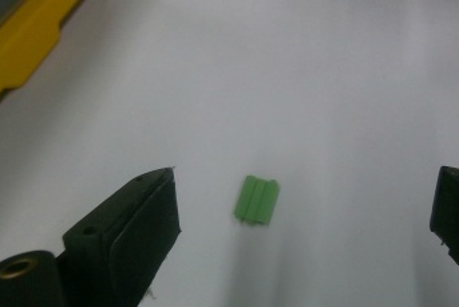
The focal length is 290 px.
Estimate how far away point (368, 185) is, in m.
0.166
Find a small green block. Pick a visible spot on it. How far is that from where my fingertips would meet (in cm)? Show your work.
Where the fingertips would meet: pixel (300, 177), depth ≈ 11.2 cm
Small green block: pixel (258, 191), depth ≈ 16.0 cm
Forward = object depth − fingertip depth = 16.0 − 11.2 = 4.8 cm
Right of the fingertips ≈ -1.8 cm
Down from the fingertips ≈ 1.0 cm
Straight-line distance = √(forward² + right² + down²) = √(4.8² + (-1.8)² + 1.0²) = 5.2 cm
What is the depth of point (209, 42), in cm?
22.0
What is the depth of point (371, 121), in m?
0.187
